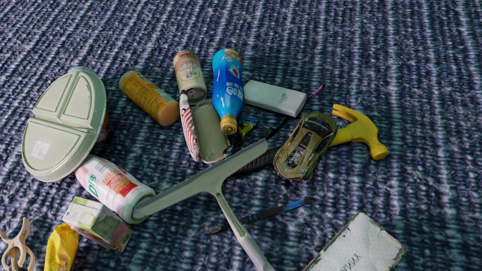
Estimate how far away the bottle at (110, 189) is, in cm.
61.7
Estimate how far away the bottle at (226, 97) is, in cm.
69.1
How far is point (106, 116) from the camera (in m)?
0.689
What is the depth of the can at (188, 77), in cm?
74.6
